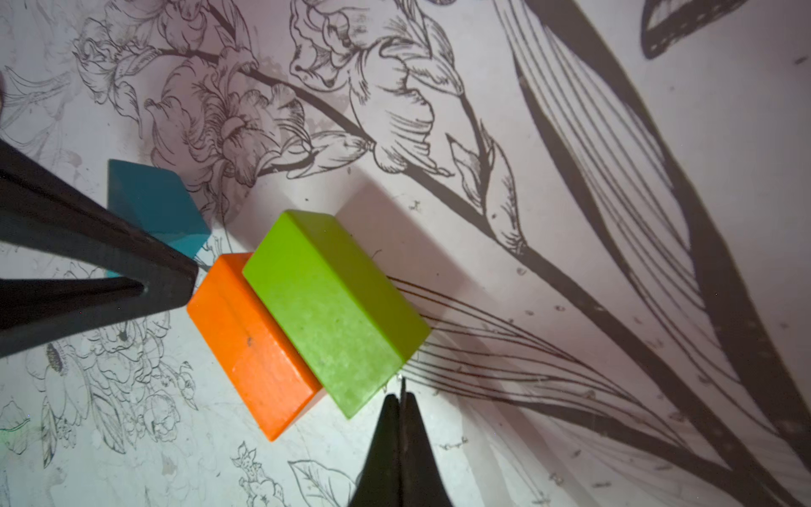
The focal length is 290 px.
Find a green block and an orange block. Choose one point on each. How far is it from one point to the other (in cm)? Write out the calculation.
Green block: at (347, 319), depth ≈ 8.8 cm
Orange block: at (274, 381), depth ≈ 9.8 cm
Offset in the image plane ≈ 3.5 cm
Depth offset = 9.8 - 8.8 = 1.0 cm
Straight-line distance = √(offset in the image plane² + depth offset²) = √(3.5² + 1.0²) = 3.6 cm
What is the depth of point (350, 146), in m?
0.120
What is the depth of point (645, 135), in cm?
8.6
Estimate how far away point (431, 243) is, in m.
0.109
